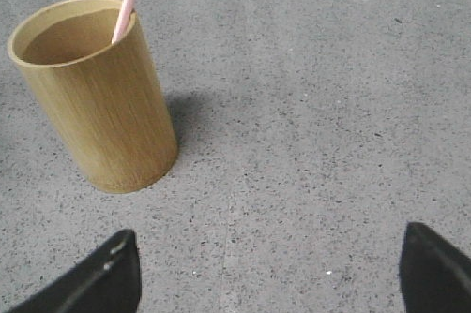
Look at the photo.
What's the approach distance from the fingertips to the bamboo cup?
1. 0.178 m 2. 0.291 m 3. 0.476 m
1
Which way is the bamboo cup from the fingertips, left or right, and how far?
1. left by 0.111 m 2. right by 0.111 m
1
